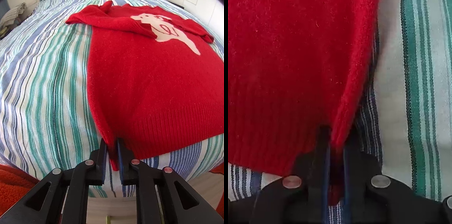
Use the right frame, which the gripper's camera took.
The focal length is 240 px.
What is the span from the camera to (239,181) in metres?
0.122

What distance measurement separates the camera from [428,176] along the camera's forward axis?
3.71 inches

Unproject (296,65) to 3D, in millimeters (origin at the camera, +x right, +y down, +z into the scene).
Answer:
(-20, -21, 109)

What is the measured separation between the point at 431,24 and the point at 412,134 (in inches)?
1.94

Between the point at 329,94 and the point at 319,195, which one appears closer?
the point at 319,195

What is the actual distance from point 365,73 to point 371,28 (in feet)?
0.065

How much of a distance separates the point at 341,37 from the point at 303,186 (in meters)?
0.065

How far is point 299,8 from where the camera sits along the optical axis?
0.108m

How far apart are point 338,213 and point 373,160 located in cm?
3.5

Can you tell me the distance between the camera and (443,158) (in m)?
0.092

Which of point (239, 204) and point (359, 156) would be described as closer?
point (239, 204)

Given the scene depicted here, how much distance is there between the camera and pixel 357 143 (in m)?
0.101

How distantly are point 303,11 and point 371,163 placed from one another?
2.97 inches

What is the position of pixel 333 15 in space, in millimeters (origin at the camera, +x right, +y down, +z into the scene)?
(-3, -44, 105)

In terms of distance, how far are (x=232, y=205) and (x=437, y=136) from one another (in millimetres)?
81

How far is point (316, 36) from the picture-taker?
4.21 inches

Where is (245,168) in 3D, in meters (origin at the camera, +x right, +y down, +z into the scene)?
(-0.049, 0.031, 0.119)

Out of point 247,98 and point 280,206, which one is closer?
point 280,206

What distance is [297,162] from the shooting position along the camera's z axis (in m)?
0.094

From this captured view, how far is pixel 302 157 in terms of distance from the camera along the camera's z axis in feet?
0.315

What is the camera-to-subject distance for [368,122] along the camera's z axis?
0.336 ft
